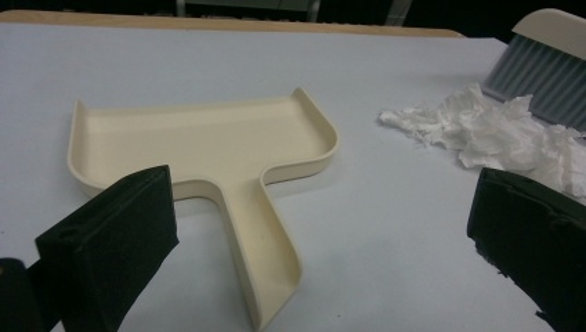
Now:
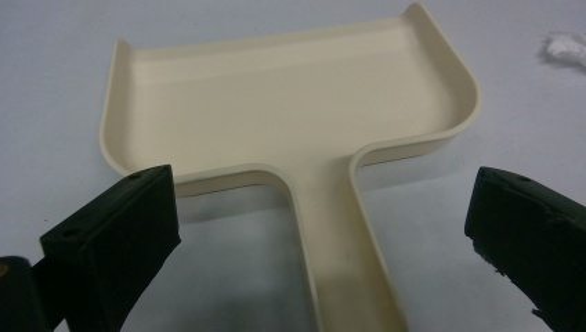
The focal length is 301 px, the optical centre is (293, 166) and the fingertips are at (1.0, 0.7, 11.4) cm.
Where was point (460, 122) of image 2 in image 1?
[328, 151]
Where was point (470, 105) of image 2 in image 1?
[333, 141]
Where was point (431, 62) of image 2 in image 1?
[310, 121]
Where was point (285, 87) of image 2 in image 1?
[212, 135]
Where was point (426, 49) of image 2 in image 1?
[306, 114]
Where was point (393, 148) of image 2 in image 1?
[287, 167]
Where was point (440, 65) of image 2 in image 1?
[315, 122]
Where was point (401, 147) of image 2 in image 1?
[292, 166]
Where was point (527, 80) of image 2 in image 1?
[370, 134]
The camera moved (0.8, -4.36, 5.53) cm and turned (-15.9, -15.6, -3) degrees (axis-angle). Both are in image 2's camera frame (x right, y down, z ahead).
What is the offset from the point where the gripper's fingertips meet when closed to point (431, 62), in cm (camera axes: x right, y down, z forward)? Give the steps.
In image 1: (310, 121)
Lens distortion: small
With the camera's turn undone = (310, 121) rotated by (15.9, 15.6, 3) degrees = (407, 27)
Disparity in y = 27 - 62 = -35 px
Pixels from centre = 27 - 166 = -139 px
Depth = (focal length * move down - pixels from centre * move ahead) / disparity = (301 * (-4.36) - (-139) * 5.53) / (-35) = (-1312.36 - (-768.67)) / (-35) = -543.69 / (-35) = 15.5 cm
Right of the camera = (x - centre x) * depth / focal length = (431 - 293) * 15.5 / 301 = 7.1 cm
Down from the camera = (y - centre y) * depth / focal length = (62 - 166) * 15.5 / 301 = -5.4 cm
Offset = (right, down, depth) - fingertips = (7.1, -5.4, 15.5) - (1.0, 0.7, 11.4) = (6.1, -6.1, 4.1) cm
Would the fingertips close on that exact spot? no
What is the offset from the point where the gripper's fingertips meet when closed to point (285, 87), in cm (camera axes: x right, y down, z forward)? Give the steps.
In image 1: (212, 135)
Lens distortion: small
With the camera's turn undone = (212, 135) rotated by (15.9, 15.6, 3) degrees = (298, 46)
Disparity in y = 46 - 87 = -41 px
Pixels from centre = 46 - 166 = -120 px
Depth = (focal length * move down - pixels from centre * move ahead) / disparity = (301 * (-4.36) - (-120) * 5.53) / (-41) = (-1312.36 - (-663.6)) / (-41) = -648.76 / (-41) = 15.8 cm
Right of the camera = (x - centre x) * depth / focal length = (285 - 293) * 15.8 / 301 = -0.4 cm
Down from the camera = (y - centre y) * depth / focal length = (87 - 166) * 15.8 / 301 = -4.1 cm
Offset = (right, down, depth) - fingertips = (-0.4, -4.1, 15.8) - (1.0, 0.7, 11.4) = (-1.4, -4.8, 4.4) cm
Would the fingertips close on that exact spot? no
